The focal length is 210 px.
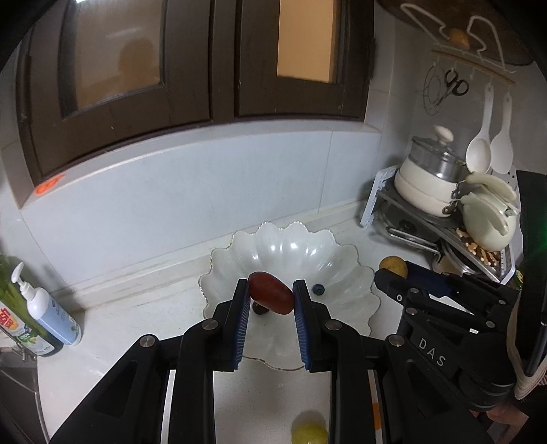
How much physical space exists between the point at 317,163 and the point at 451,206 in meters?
0.322

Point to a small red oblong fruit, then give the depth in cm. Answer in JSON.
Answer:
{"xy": [272, 296], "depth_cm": 11.5}

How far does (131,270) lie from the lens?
33.0cm

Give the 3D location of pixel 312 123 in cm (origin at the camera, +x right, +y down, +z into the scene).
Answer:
(8.5, -22.5, 38.7)

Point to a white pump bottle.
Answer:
[44,307]

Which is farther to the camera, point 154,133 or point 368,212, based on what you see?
point 368,212

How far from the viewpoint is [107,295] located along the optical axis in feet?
1.025

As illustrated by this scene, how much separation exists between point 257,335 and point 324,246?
21.3 centimetres

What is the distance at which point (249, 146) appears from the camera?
31.5cm

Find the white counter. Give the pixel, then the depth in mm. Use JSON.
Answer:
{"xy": [137, 328], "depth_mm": 293}

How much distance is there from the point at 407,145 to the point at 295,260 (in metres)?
0.526

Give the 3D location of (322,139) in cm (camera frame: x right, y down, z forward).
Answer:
(10.1, -18.2, 37.5)

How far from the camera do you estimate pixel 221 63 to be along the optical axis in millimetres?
258

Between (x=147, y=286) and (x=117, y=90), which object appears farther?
(x=147, y=286)

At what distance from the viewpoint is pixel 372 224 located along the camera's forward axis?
55.5 centimetres

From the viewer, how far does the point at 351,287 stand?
1.145ft

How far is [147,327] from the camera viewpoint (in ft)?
0.982

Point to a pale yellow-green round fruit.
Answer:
[308,433]

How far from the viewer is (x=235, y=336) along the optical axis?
0.073 metres

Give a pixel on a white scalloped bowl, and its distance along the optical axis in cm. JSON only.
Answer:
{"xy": [342, 263], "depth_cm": 38.1}

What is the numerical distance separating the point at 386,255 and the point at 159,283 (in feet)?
1.687
